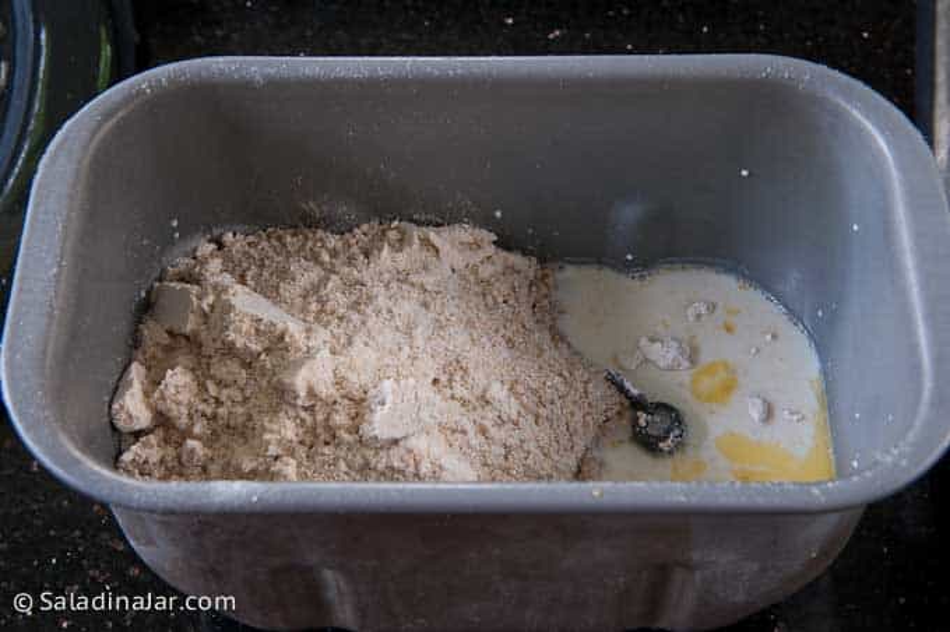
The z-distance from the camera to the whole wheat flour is 542 mm.
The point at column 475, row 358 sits 553 mm from the camera.
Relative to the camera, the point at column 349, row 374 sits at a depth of 539 mm.
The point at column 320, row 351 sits 542 mm from the camera.
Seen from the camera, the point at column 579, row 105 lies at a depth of 558 mm.
